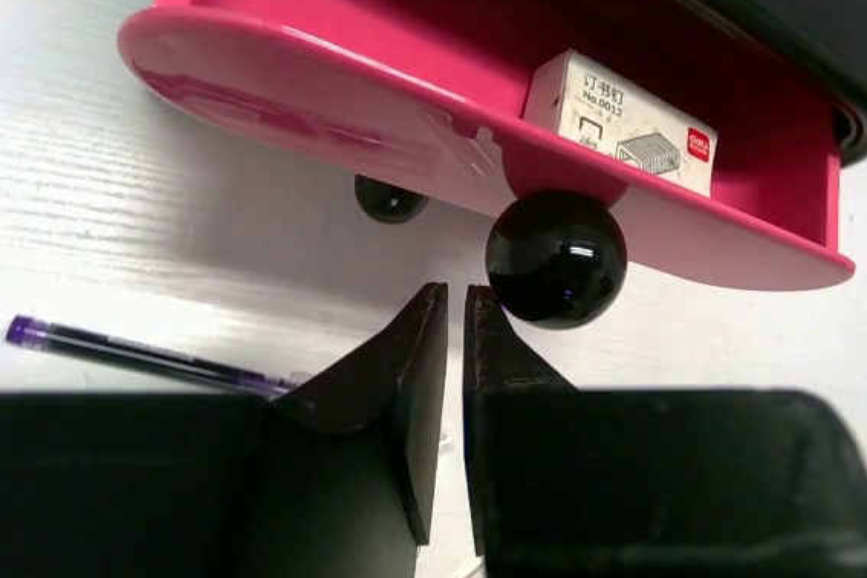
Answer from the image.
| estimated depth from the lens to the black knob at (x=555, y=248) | 11.6 centimetres |
